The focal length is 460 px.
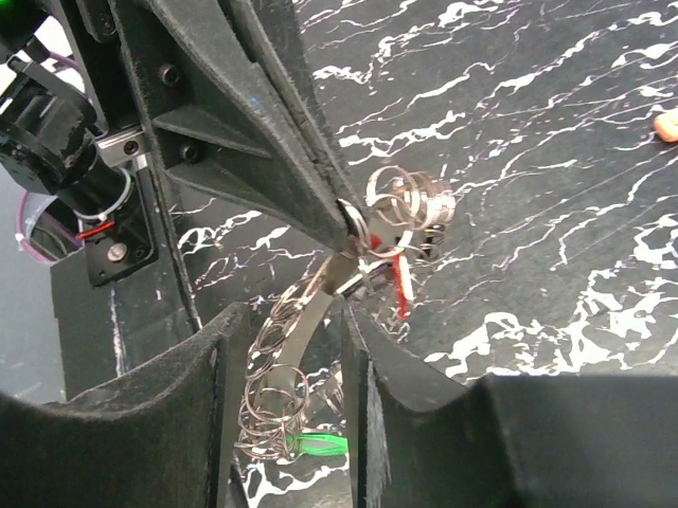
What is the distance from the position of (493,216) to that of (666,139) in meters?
0.139

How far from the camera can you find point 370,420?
0.079m

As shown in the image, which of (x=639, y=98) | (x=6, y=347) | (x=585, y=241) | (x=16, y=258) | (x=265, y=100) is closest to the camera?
(x=265, y=100)

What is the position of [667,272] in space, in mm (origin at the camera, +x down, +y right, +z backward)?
(12, 216, -311)

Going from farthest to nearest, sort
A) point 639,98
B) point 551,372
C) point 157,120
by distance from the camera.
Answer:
point 639,98 → point 551,372 → point 157,120

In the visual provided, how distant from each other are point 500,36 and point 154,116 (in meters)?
0.407

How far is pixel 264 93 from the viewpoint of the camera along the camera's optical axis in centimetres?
13.3

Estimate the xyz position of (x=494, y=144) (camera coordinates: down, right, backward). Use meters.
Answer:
(-0.092, 0.130, -0.393)

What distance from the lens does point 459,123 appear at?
413 mm

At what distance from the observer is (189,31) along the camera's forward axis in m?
0.125

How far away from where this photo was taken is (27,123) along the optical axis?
34.4 cm

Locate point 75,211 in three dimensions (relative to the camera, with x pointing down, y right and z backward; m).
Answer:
(-0.043, -0.262, -0.442)

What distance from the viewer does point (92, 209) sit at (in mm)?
436

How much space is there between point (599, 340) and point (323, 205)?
0.245 meters

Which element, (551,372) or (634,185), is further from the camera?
(634,185)

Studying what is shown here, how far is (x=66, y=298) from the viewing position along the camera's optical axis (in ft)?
1.384

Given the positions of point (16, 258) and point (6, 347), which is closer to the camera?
point (6, 347)

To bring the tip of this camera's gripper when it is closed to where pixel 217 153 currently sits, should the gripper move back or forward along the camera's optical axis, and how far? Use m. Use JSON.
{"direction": "forward", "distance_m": 0.019}

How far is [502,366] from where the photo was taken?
0.305m

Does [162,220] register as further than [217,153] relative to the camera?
Yes

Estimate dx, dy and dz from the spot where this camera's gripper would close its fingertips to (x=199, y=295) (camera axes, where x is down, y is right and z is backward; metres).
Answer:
(0.017, -0.105, -0.240)

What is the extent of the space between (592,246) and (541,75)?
17.6cm

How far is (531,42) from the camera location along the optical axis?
0.441m

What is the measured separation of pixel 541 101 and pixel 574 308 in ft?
0.631

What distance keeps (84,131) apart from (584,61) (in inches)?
17.31

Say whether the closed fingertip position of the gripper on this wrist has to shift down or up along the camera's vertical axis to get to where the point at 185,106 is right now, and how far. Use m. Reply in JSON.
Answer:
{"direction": "up", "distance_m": 0.070}

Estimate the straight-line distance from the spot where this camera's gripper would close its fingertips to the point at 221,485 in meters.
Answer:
0.058
